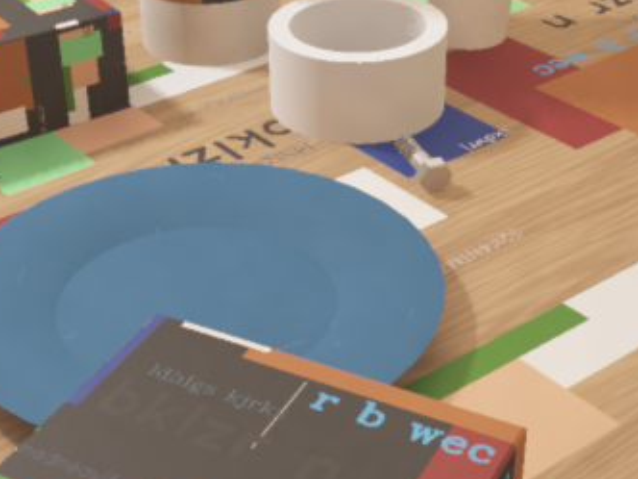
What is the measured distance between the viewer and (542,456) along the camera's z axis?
1.667ft

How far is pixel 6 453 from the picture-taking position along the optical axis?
0.512 metres

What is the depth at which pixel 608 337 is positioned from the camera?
57.1cm

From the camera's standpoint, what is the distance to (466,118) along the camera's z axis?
2.435ft

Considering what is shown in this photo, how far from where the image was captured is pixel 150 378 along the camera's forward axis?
0.292m

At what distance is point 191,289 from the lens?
597 millimetres
